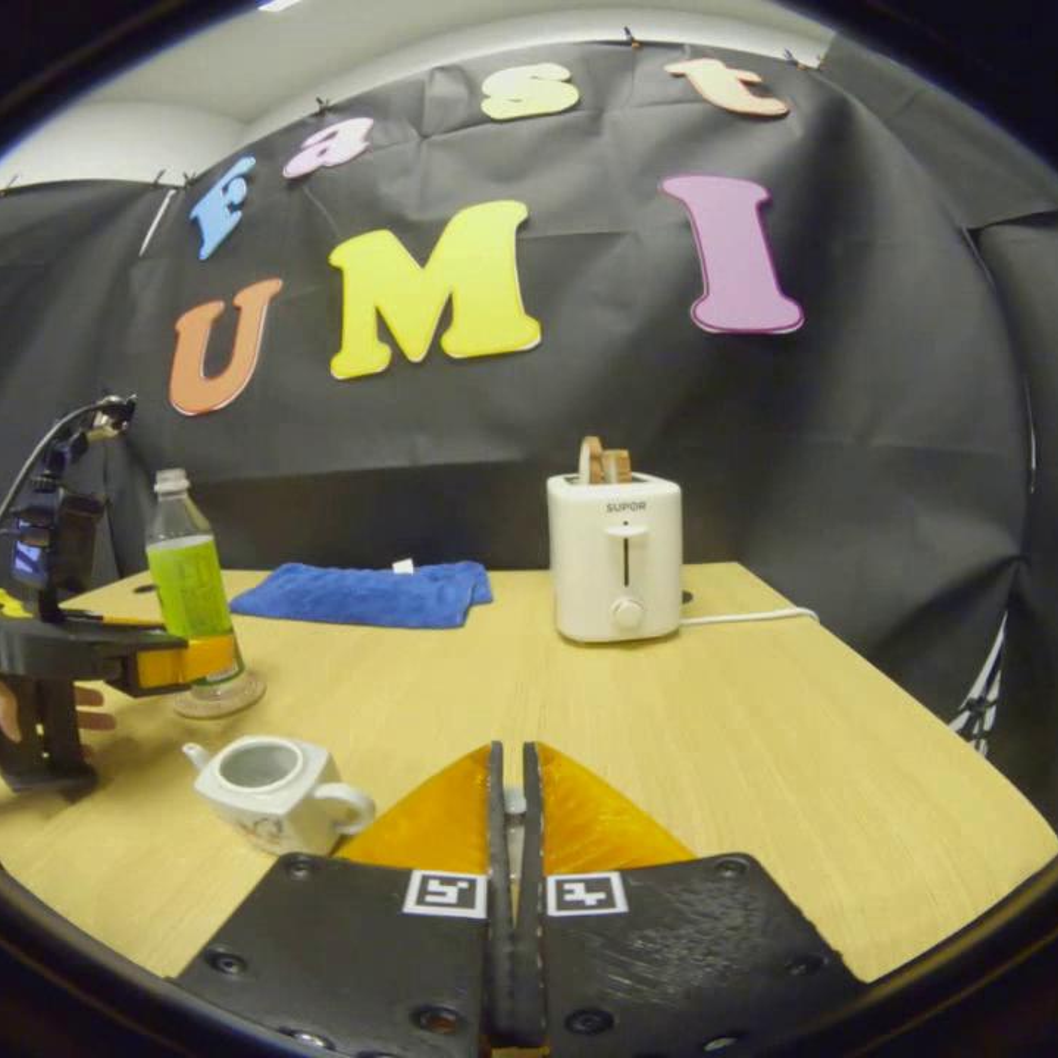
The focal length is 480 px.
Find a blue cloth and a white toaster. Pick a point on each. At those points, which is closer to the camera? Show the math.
Blue cloth: pixel (309, 592), depth ≈ 62.3 cm
White toaster: pixel (614, 523), depth ≈ 43.3 cm
Compare the depths: 43.3 < 62.3
Closer to the camera: white toaster
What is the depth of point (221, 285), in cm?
77.9
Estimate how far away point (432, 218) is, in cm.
61.0
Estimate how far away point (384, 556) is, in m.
0.818
